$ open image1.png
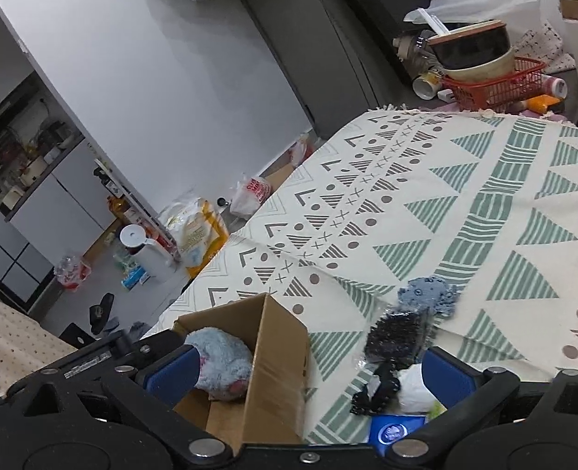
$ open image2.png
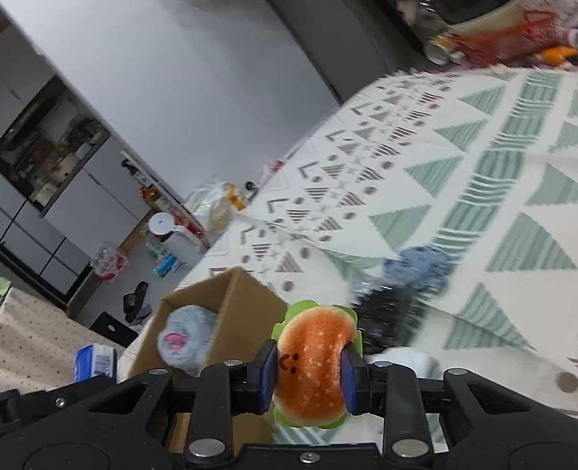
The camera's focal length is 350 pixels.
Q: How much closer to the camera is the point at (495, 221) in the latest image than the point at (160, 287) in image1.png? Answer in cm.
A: 127.3
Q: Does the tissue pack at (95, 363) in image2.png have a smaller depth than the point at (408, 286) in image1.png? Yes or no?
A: Yes
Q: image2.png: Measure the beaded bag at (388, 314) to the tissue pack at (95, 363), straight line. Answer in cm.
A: 21.5
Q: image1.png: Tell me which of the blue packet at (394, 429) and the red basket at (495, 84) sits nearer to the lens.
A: blue packet
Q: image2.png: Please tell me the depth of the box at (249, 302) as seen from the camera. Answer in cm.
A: 32.3
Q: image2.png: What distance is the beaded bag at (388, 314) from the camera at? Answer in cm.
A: 26.4
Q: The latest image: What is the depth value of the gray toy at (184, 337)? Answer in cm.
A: 37.1
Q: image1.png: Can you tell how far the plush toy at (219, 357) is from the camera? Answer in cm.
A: 36.5
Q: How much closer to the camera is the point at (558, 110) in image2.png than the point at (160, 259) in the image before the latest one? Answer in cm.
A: 121.5
